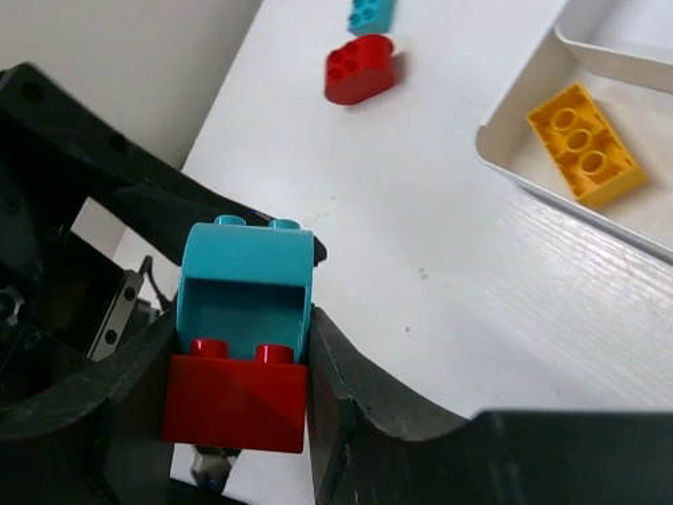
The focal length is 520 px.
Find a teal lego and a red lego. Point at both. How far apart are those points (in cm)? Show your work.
Teal lego: pixel (246, 275), depth ≈ 12.8 cm
Red lego: pixel (226, 402), depth ≈ 11.7 cm
Difference across the image ≈ 2.8 cm
Depth difference = 12.8 - 11.7 = 1.1 cm
Total distance = √(difference across the image² + depth difference²) = √(2.8² + 1.1²) = 3.0 cm
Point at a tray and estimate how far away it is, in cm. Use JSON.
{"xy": [625, 76], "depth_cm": 28.1}
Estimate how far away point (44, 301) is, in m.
0.196
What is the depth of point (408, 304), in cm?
36.9
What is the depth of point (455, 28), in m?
0.391
